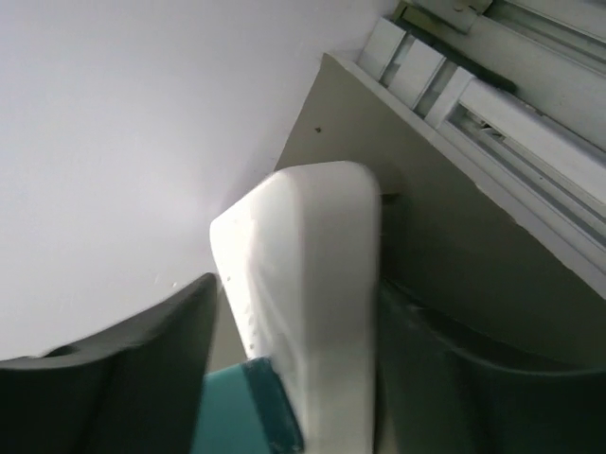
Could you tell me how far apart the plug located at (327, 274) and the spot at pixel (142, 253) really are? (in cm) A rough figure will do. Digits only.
16
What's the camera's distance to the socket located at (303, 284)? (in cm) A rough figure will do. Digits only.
12
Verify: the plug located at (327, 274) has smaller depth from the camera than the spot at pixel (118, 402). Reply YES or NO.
NO
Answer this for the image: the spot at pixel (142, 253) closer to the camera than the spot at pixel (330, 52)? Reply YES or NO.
NO
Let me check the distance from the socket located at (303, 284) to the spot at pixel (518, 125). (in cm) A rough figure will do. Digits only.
9
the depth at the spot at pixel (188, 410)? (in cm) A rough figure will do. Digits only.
11
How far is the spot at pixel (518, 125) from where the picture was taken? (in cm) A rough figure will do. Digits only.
12
